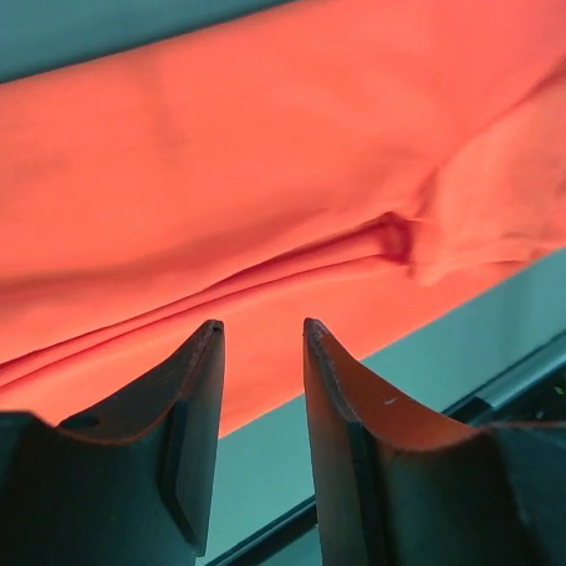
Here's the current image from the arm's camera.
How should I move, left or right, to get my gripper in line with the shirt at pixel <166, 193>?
Left.
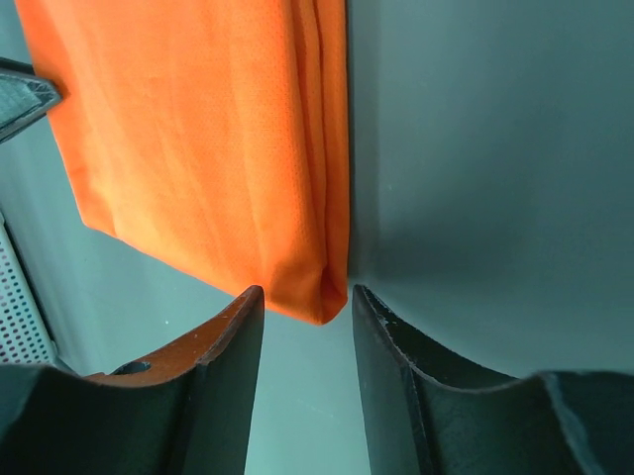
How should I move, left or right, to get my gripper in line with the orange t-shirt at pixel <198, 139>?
Left.
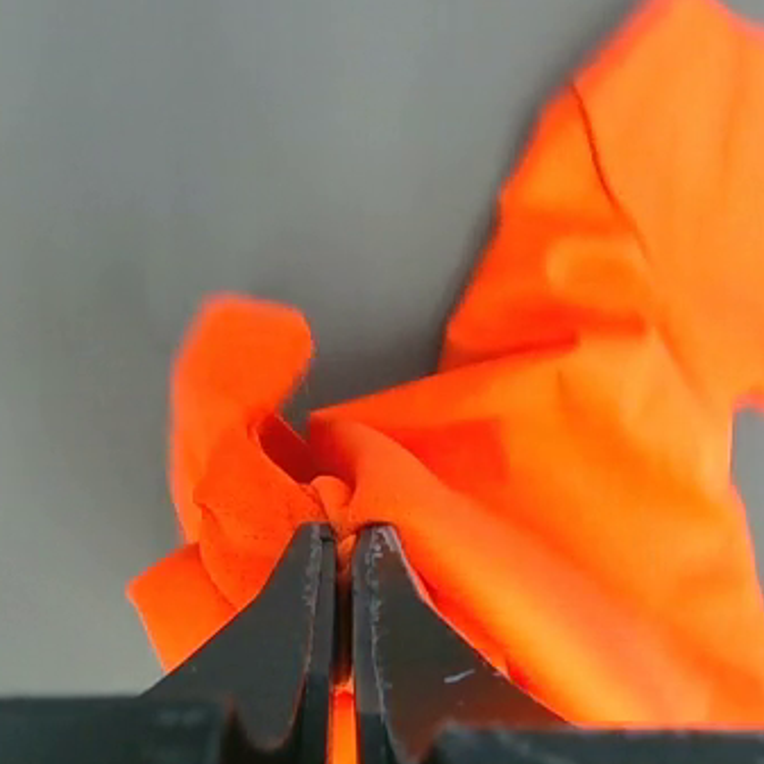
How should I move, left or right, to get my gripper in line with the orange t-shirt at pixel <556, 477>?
Right.
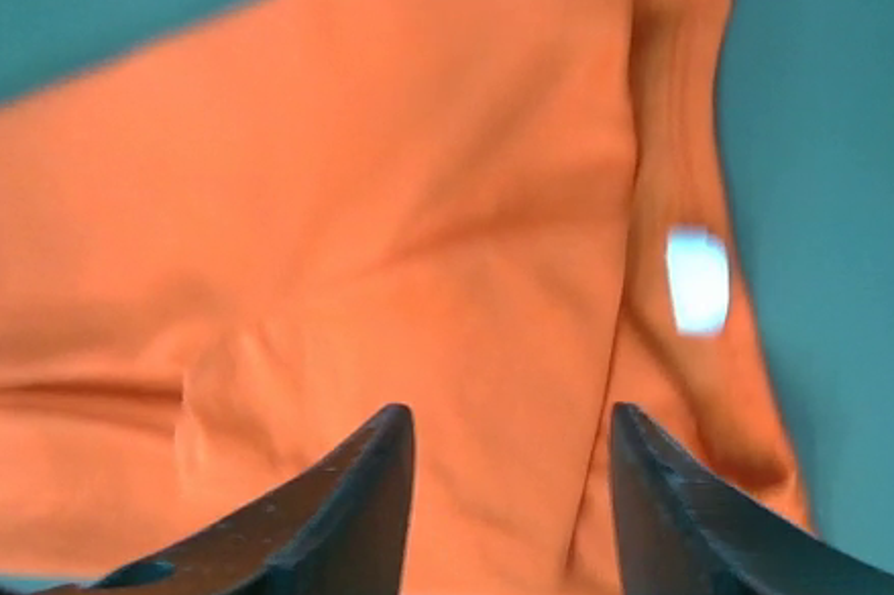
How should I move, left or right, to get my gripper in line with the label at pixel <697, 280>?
Right.
